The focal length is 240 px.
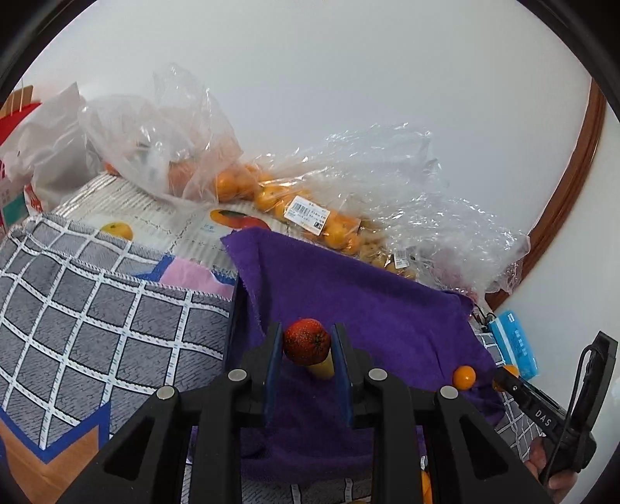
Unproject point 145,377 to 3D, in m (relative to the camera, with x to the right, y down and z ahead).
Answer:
(-0.103, 0.069, 0.116)

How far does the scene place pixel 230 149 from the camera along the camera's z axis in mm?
245

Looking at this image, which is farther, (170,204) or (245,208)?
(245,208)

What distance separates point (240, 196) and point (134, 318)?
0.771 feet

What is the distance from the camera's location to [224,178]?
295 millimetres

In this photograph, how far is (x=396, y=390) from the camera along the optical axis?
0.219 ft

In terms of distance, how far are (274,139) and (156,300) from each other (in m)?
0.299

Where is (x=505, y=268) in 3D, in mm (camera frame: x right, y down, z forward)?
(465, -3, 411)

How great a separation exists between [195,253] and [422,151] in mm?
314

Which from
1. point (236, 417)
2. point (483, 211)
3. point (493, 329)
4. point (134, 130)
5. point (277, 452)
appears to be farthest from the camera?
point (493, 329)

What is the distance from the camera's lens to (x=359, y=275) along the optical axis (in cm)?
27.4

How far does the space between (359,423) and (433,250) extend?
33.5cm

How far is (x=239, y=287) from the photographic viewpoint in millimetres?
169

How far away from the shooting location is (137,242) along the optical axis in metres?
0.189

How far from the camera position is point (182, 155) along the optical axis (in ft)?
0.572

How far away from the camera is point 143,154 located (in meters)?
0.198

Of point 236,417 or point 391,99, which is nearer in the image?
point 236,417

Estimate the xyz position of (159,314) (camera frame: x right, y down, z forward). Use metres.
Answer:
(-0.111, 0.034, 0.154)

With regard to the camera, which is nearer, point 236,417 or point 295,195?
point 236,417

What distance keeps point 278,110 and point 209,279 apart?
28.2 centimetres

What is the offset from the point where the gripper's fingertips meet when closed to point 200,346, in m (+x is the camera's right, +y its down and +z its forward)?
(-0.074, 0.020, 0.021)

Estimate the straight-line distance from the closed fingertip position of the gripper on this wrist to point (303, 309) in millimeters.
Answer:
95

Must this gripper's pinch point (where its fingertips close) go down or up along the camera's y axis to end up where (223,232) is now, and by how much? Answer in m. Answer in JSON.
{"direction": "up", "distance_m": 0.077}

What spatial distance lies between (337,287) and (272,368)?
0.616 feet

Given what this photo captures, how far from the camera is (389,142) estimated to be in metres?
0.283

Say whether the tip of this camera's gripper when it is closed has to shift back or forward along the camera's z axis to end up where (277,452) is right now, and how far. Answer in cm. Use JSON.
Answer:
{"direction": "back", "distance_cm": 3.1}

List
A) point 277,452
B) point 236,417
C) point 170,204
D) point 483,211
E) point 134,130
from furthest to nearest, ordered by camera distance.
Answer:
point 483,211 > point 170,204 > point 134,130 > point 277,452 > point 236,417
